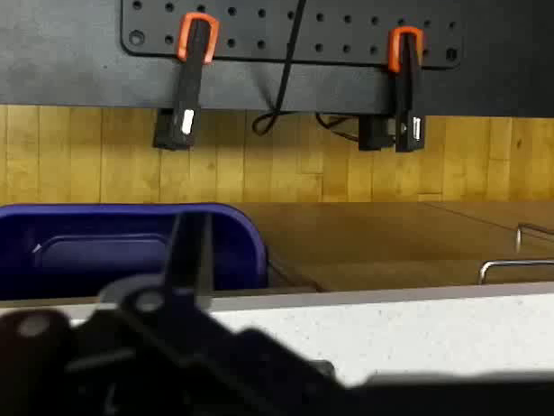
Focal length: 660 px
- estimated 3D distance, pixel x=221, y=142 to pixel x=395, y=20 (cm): 77.0
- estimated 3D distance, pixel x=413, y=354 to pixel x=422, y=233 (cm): 54.2
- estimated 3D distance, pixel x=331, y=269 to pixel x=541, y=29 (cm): 37.7
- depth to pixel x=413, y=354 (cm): 55.2
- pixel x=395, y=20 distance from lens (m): 0.559
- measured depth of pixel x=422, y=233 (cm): 107.4
